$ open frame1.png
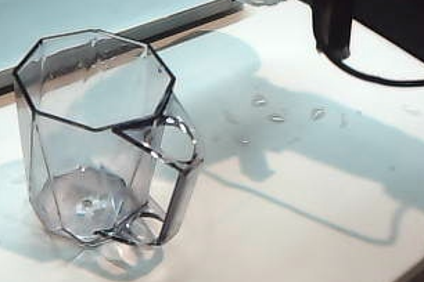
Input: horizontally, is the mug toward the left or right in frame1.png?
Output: left
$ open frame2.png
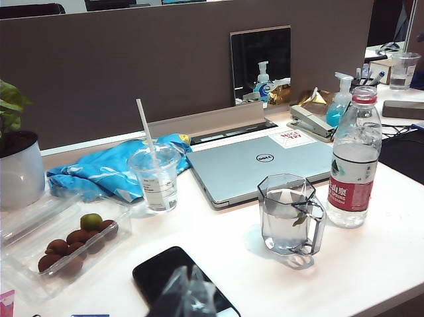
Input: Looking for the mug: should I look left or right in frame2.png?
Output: right
